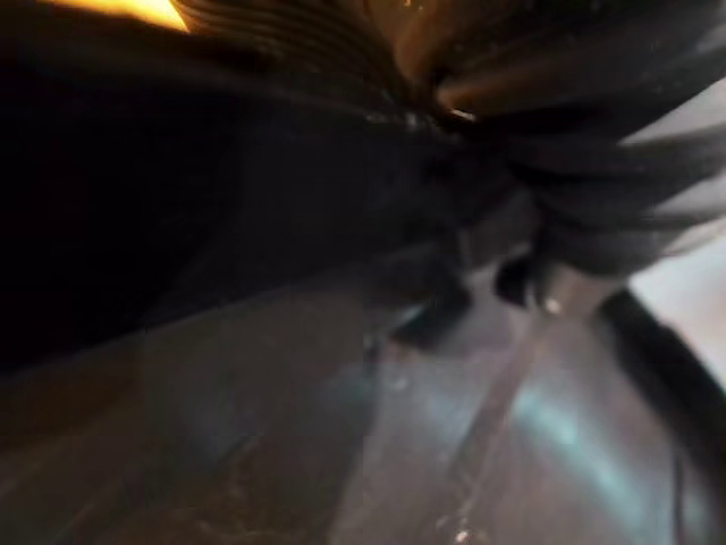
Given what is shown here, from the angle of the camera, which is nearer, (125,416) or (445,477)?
(125,416)

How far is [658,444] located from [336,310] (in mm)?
129

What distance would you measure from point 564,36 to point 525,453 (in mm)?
94

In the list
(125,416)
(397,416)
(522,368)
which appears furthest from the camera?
(522,368)

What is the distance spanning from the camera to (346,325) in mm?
79

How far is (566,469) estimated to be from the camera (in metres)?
0.098

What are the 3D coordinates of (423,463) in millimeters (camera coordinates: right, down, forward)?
(11, 39, 76)

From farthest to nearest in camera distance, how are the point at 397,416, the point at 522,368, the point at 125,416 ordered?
the point at 522,368, the point at 397,416, the point at 125,416

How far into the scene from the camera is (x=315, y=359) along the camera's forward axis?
0.235ft

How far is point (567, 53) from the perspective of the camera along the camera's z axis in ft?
0.201

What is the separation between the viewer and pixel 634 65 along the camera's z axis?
57 millimetres

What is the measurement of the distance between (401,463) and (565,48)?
8.5 centimetres

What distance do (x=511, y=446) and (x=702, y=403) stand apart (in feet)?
0.302

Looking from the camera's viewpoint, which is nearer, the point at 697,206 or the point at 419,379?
the point at 697,206

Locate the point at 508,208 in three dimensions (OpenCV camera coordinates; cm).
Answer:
(3.7, -2.1, 9.6)

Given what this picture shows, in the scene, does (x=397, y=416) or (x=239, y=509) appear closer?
(x=239, y=509)

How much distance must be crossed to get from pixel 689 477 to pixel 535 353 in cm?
7.0

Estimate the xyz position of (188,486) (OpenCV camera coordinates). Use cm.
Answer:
(-2.7, 2.9, 5.0)

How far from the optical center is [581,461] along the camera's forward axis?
0.341 ft

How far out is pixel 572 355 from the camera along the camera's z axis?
123 mm

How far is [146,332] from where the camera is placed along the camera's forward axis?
63mm

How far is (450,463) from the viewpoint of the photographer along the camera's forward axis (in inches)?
3.13

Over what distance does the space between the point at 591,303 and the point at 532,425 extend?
4.0 centimetres
